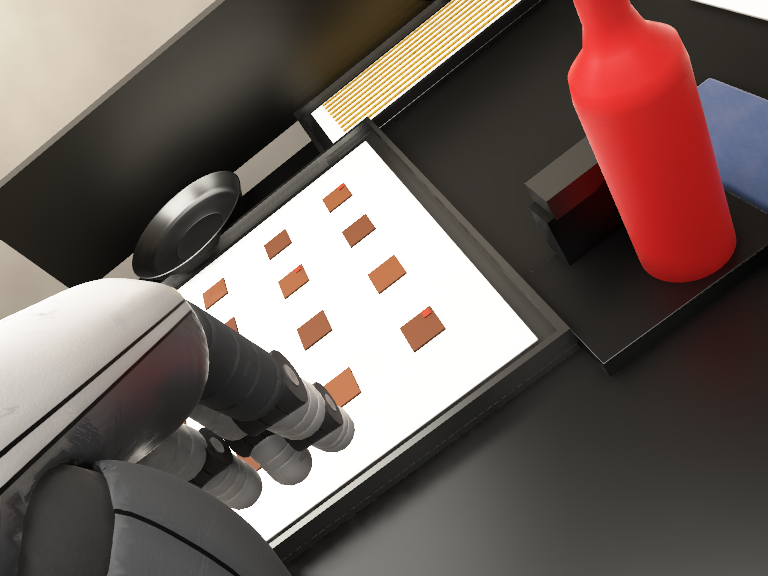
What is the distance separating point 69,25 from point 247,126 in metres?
0.83

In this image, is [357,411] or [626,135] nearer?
[626,135]

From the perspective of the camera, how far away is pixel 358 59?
1379 mm

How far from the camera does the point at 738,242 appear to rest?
0.63 meters

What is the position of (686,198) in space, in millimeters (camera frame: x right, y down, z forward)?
(262, -77, 553)

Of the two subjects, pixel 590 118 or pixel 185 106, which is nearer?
pixel 590 118

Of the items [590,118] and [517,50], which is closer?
[590,118]

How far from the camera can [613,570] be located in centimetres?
53.4

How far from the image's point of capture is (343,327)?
0.88 meters

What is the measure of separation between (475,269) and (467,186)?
0.623 ft

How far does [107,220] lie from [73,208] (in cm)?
7.0

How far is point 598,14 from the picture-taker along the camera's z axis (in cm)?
46.3

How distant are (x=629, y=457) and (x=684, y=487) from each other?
5.3cm

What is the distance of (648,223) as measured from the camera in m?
0.58

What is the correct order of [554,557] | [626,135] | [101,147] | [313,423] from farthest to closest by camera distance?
1. [101,147]
2. [554,557]
3. [626,135]
4. [313,423]

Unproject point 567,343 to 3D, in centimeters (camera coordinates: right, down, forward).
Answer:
(19.2, 5.8, 66.7)

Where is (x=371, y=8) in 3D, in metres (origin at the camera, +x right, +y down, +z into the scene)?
(-0.026, -0.582, 1.330)

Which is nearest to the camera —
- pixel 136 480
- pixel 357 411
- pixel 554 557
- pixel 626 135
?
pixel 136 480

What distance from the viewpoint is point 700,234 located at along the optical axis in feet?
1.92

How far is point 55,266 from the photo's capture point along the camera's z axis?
1.40m

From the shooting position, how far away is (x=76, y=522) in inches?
3.56

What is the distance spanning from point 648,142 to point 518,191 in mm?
374

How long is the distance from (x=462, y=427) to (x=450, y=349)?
0.10m
